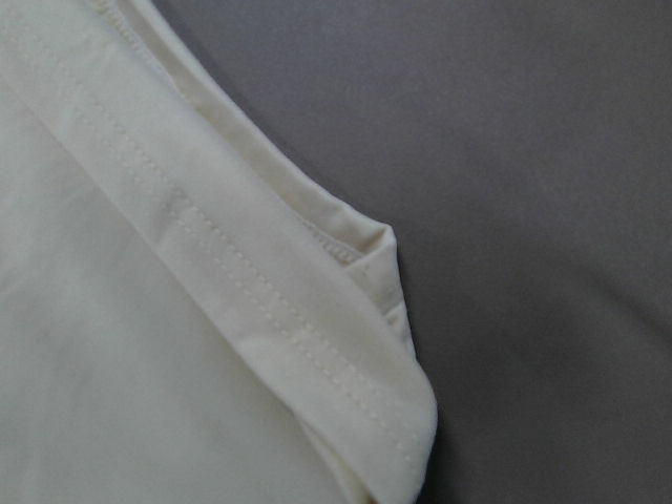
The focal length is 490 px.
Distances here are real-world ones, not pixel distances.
What distance is there between the point at 656,285 and the point at 43,483?
Approximately 20.3 cm.

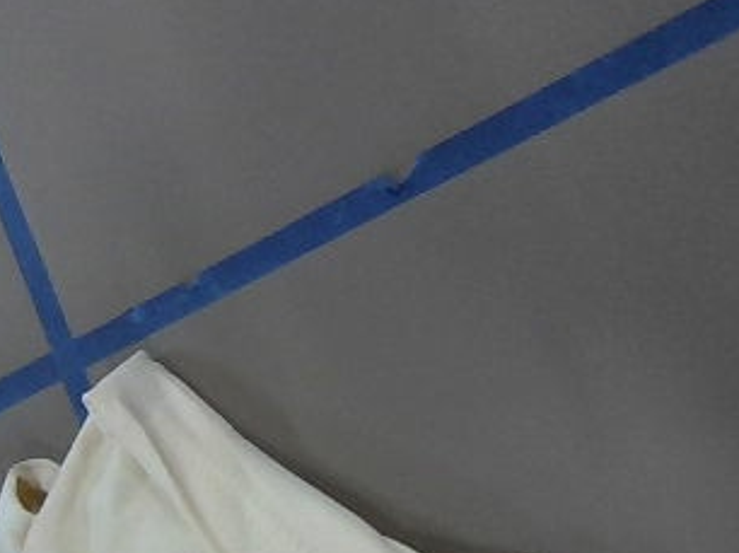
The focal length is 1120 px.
What distance is there between the point at 196,452 and the point at 518,373?
Approximately 9.7 cm.

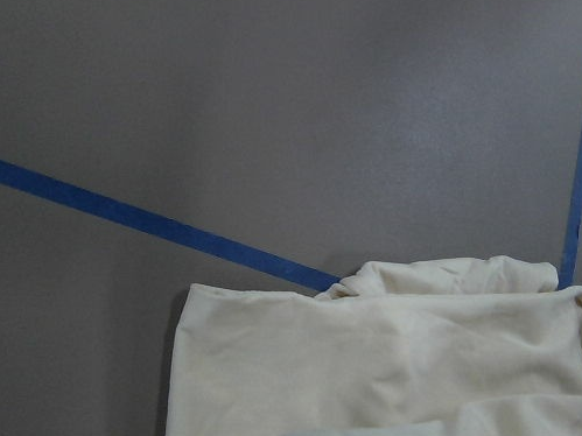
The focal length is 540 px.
What distance is there between the point at 518,195 and the point at 486,426?
Approximately 14.0 cm.

